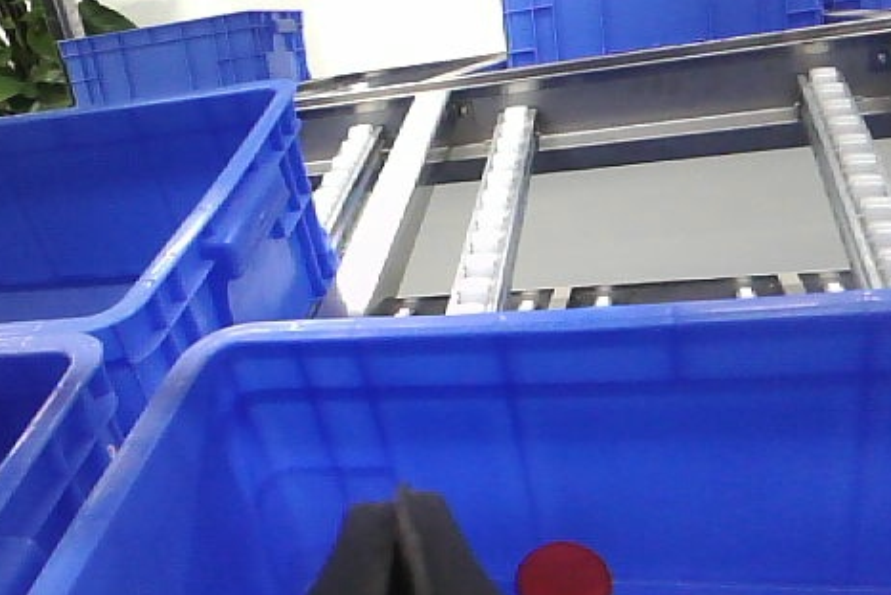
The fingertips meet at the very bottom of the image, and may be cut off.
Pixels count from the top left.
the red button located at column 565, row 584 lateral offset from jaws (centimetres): 7.1 to the right
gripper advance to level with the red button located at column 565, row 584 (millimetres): 225
